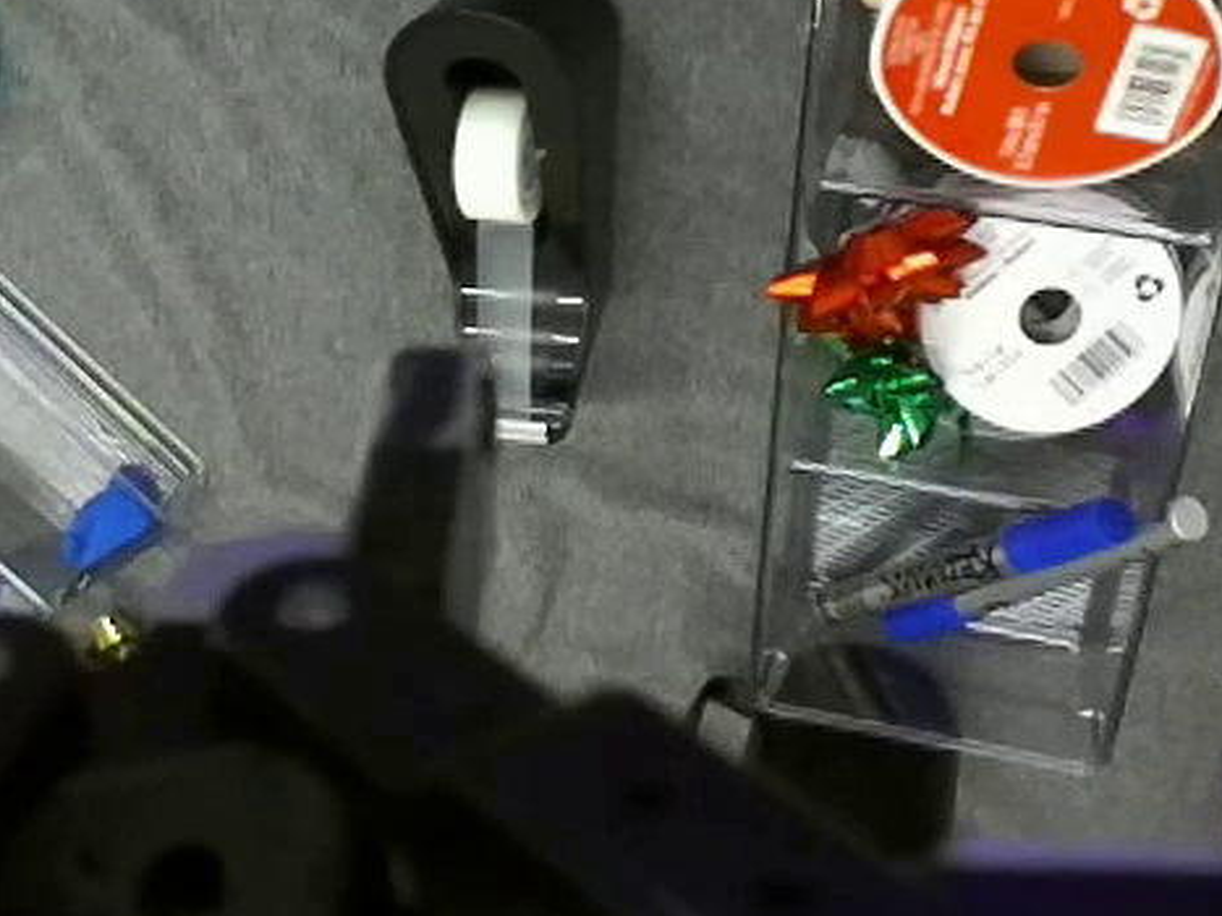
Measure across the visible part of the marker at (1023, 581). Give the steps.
Actual size ≈ 12.6 cm
Opposite edges: (885, 635), (1205, 512)
Size in the image = √((1205 - 885)² + (635 - 512)²) = 343 px
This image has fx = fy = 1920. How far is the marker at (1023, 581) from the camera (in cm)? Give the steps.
Depth = focal length × actual size / size in the image = 1920 × 12.6 / 343 = 70.5 cm
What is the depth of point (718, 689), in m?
0.76
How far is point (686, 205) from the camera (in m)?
0.66
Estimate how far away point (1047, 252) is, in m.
0.60
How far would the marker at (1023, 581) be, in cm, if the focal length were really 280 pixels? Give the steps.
Depth = focal length × actual size / size in the image = 280 × 12.6 / 343 = 10.3 cm
